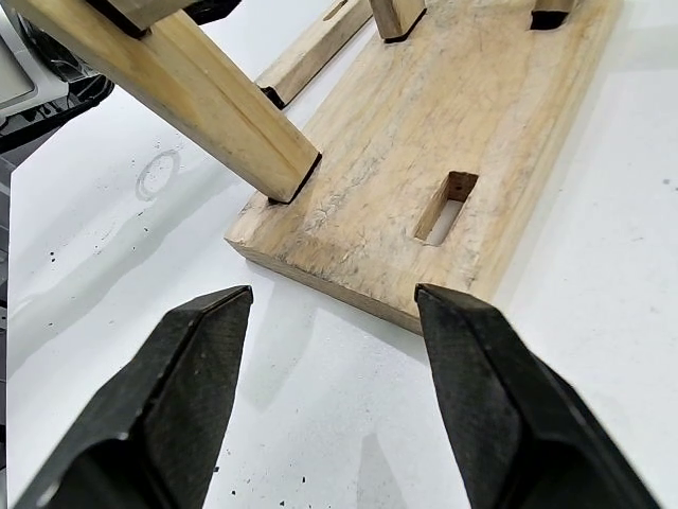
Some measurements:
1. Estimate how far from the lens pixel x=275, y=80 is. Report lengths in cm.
26.1 cm
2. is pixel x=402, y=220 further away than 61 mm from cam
yes
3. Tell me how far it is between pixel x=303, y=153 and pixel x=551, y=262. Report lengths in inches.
5.1 in
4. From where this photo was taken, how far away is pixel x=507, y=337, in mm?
64 mm
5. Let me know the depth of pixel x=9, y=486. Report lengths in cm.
19.6 cm
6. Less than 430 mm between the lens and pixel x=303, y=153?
yes
